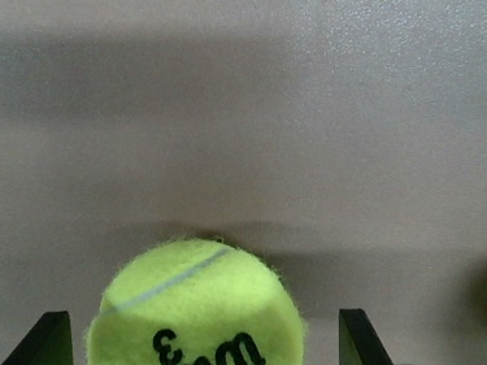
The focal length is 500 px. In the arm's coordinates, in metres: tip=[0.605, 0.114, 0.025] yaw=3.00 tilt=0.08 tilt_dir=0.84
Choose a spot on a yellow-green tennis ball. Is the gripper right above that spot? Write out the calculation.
Yellow-green tennis ball: pixel (195, 344)
Spot straight below the gripper: (205, 324)
Error right in the picture ≈ 0.000 m
Error up in the picture ≈ 0.009 m (as if seen from straight overhead; perspective puts the point's pixel below the landing spot)
Picture right, in the arm's axes = (cos(yaw), sin(yaw)) = (cos(3.00), sin(3.00)) = (-0.990, 0.141)
Picture up, in the arm's axes = (-sin(yaw), cos(yaw)) = (-0.141, -0.990)
Move = error right × picture right + error up × picture up = 0.000 × (-0.990, 0.141) + 0.009 × (-0.141, -0.990) = (-0.001, -0.009) m
Goal = tip + move = (0.605, 0.114) + (-0.001, -0.009) = (0.604, 0.105) m
Length of the move = √((-0.001)² + (-0.009)²) = 0.009 m
Lined up (within 0.02 m)? 0.009 < 0.02, so yes
